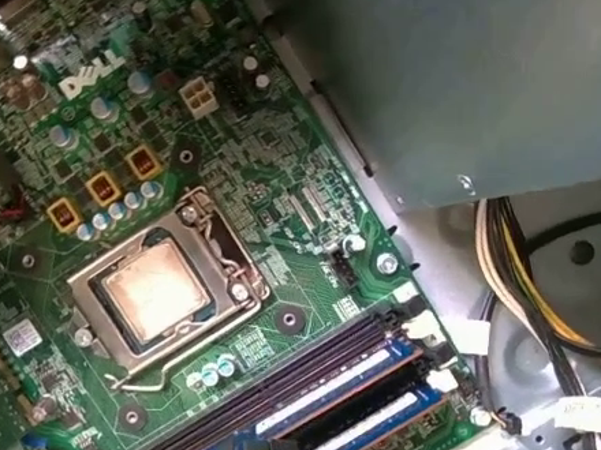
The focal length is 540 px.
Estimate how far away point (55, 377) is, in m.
0.22
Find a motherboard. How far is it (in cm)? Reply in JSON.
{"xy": [84, 282], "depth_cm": 21.0}
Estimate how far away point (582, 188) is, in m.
0.21
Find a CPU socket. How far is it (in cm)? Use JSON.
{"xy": [178, 284], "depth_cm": 20.8}
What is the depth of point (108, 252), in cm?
20.9
